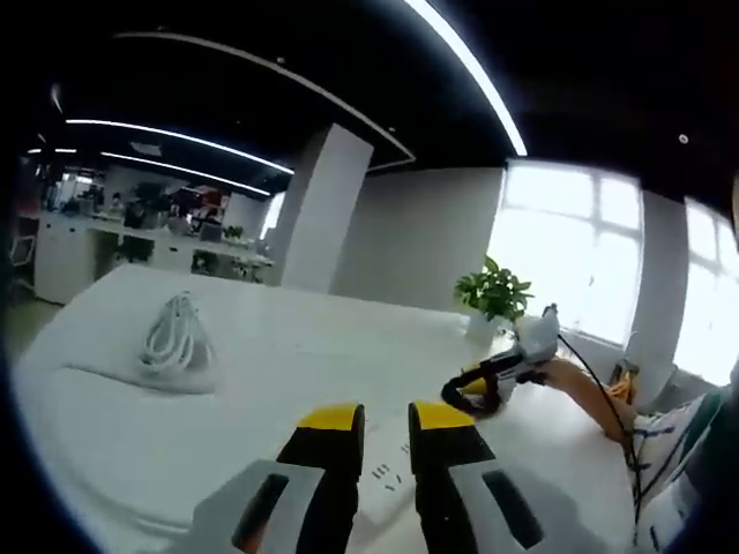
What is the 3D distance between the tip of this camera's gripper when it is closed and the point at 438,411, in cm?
4.2

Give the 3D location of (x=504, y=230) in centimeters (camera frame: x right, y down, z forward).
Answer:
(131.8, -62.4, 230.2)

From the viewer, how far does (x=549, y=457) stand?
0.681ft

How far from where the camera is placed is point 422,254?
295.9 centimetres

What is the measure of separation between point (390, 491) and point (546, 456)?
0.234 meters

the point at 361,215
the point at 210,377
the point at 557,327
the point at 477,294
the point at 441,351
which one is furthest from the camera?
the point at 361,215

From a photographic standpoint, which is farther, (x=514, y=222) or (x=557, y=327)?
(x=514, y=222)

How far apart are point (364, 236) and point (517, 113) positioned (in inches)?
108.50

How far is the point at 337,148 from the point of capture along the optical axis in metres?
2.542

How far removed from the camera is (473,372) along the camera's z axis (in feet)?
1.286

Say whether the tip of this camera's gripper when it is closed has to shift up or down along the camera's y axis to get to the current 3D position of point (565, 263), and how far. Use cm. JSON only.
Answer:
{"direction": "up", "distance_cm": 29.1}

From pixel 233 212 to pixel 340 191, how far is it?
282.7cm

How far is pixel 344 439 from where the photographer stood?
7.7cm

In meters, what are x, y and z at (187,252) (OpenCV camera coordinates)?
(-1.600, -0.306, 1.542)

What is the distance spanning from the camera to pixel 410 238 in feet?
10.223

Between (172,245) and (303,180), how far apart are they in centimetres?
164.2

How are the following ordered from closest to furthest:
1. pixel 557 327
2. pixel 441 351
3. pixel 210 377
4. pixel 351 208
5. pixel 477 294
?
pixel 210 377 → pixel 557 327 → pixel 441 351 → pixel 477 294 → pixel 351 208

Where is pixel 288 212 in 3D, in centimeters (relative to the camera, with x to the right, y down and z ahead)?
(-107.8, -89.1, 261.5)

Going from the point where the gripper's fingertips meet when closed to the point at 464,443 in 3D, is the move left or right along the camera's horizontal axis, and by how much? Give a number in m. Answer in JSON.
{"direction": "right", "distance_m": 0.031}

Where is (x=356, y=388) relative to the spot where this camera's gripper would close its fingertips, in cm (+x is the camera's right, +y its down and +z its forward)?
(-3.1, 8.8, 19.5)

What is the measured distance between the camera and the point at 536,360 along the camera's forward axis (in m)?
0.339

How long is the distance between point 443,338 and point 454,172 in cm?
268.6

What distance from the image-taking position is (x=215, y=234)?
2788 mm

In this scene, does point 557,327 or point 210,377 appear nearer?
point 210,377

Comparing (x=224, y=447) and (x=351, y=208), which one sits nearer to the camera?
(x=224, y=447)

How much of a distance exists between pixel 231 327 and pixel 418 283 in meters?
2.665

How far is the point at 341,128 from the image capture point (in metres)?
2.486
